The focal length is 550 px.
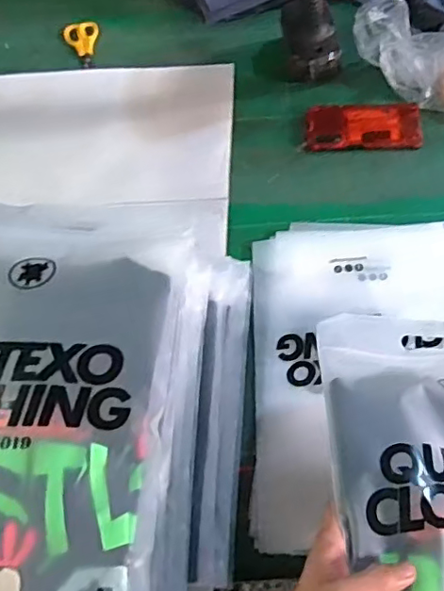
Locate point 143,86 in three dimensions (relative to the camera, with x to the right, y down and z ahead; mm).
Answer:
(-108, -330, 906)

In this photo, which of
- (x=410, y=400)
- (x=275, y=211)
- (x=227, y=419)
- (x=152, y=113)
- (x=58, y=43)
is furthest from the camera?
(x=58, y=43)

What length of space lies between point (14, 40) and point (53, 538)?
837 mm

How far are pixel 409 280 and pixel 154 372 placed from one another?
357mm

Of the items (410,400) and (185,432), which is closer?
(410,400)

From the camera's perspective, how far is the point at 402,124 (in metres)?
0.75

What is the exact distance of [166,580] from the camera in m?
0.48

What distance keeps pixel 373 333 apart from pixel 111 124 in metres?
0.55

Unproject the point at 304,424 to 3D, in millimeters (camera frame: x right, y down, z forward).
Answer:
(97, 144, 605)

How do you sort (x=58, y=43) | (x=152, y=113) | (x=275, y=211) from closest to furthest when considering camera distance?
(x=275, y=211) → (x=152, y=113) → (x=58, y=43)

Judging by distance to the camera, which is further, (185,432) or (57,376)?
(185,432)

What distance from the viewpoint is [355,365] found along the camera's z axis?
0.48 metres

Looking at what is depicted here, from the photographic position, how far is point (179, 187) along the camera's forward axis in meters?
0.79

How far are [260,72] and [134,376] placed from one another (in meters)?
0.60

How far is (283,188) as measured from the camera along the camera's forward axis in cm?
75.4

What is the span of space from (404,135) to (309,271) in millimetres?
262

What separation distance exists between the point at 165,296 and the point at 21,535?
0.658ft

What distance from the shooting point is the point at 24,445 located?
1.495ft

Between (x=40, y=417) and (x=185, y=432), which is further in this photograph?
(x=185, y=432)

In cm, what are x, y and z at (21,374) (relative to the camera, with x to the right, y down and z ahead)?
(-14.4, 6.0, 47.1)

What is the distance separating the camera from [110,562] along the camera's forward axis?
1.395ft

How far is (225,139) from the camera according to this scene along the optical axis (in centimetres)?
82.6

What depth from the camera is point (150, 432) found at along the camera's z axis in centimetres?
45.9
